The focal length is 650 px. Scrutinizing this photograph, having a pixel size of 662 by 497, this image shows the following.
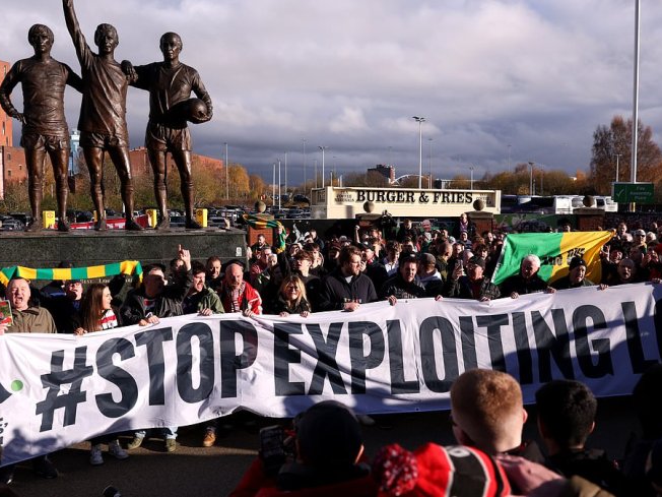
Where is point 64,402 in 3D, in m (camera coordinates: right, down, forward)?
(-2.09, 1.21, 5.04)

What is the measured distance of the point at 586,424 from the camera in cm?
258

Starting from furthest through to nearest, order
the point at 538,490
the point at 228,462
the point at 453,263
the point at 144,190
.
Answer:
1. the point at 144,190
2. the point at 453,263
3. the point at 228,462
4. the point at 538,490

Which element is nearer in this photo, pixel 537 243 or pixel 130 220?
pixel 537 243

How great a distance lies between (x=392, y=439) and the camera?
5631mm

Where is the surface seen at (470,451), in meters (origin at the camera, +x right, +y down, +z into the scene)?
(0.41, 0.60, 1.92)

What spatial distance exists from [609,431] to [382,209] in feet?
75.0

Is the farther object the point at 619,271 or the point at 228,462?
the point at 619,271

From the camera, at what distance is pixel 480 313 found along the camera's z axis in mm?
6143

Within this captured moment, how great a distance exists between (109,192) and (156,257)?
43434mm

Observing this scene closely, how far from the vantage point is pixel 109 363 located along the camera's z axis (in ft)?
17.2

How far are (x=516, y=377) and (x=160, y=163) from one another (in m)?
6.92

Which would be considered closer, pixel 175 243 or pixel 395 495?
pixel 395 495

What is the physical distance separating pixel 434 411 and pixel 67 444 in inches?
125

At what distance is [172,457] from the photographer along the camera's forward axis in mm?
5283

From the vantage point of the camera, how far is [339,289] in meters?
6.76

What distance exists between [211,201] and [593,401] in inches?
3009

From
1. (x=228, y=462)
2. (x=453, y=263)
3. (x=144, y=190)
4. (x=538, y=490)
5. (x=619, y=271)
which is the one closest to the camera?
(x=538, y=490)

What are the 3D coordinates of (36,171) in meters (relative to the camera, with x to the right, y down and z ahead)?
(-4.44, -1.16, 9.68)

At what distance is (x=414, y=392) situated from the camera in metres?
5.80

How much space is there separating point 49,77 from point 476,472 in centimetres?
932

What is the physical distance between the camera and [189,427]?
5.90m

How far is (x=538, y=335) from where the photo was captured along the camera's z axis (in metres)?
6.10
